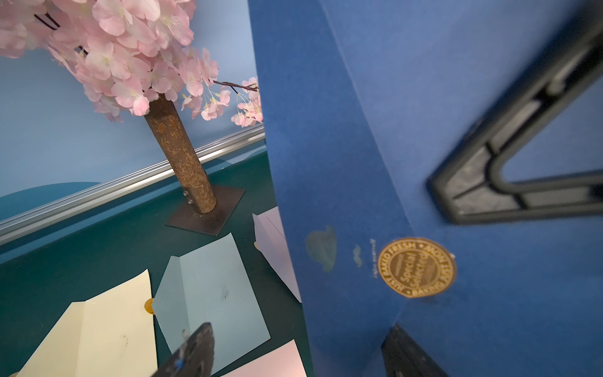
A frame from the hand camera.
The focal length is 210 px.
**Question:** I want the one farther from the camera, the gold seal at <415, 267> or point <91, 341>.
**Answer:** point <91, 341>

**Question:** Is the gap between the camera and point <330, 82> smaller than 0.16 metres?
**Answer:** yes

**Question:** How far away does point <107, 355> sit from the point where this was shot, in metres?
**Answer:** 0.315

